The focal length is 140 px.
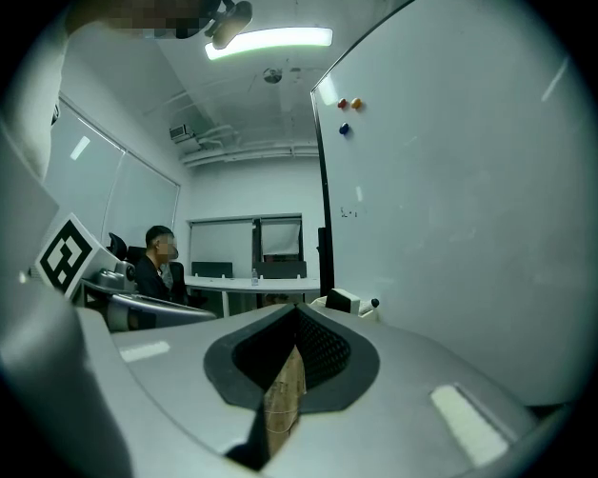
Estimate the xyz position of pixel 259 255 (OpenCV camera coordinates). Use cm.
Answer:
(-67.4, 28.6, 239.9)

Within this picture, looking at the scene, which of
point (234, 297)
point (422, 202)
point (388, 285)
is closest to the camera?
point (422, 202)

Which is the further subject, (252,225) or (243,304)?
(252,225)

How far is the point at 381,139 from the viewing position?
0.22m

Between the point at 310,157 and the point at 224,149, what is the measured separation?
152.4 cm

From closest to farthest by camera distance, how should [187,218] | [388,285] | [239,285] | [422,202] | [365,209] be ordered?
[422,202] < [388,285] < [365,209] < [239,285] < [187,218]

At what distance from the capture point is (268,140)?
2.15 m

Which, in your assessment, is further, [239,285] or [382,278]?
[239,285]

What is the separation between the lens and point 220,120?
192.4 centimetres

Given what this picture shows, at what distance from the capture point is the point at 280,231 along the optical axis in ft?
8.10

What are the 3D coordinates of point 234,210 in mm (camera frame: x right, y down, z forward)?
(-1096, -478, 2308)

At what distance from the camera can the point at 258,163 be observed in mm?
2386

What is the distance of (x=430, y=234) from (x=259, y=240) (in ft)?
7.91

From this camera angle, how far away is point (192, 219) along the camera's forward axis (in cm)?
229.3

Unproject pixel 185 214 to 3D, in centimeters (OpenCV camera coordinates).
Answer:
(-212.5, -44.8, 225.7)

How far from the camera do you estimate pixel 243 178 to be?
2361 millimetres

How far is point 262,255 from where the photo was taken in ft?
7.99

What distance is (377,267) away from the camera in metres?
0.24

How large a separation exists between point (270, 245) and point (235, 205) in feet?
3.03

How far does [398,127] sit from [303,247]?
82.47 inches

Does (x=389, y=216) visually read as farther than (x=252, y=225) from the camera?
No

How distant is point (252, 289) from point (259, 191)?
1.60m

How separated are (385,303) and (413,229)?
5.13 inches
